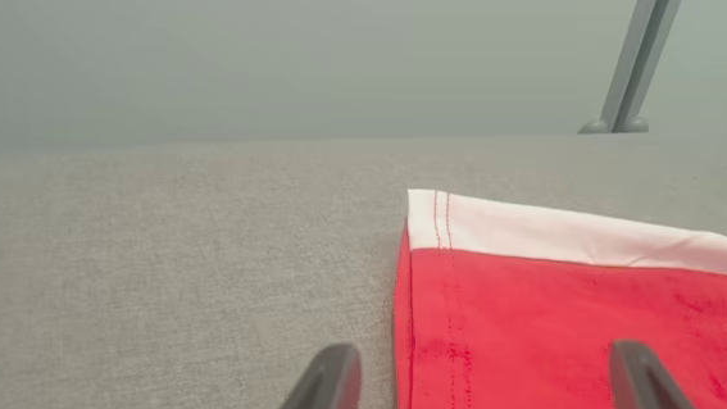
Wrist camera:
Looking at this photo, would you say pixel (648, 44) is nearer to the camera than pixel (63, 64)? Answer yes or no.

No.

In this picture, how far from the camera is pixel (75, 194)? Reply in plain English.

From the viewpoint of this photo, pixel (75, 194) is 295 millimetres away.

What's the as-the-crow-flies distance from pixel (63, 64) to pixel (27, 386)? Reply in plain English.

From pixel (63, 64) to pixel (27, 386) it is 437 millimetres.

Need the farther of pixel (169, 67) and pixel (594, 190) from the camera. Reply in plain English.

As for pixel (169, 67) and pixel (594, 190), the farther away is pixel (169, 67).

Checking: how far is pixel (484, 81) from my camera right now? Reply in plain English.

Pixel (484, 81) has a depth from the camera of 698 millimetres.

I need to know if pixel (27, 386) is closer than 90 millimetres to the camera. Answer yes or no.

No.

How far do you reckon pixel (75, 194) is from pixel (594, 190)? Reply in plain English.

Between pixel (75, 194) and pixel (594, 190), the distance is 253 millimetres.

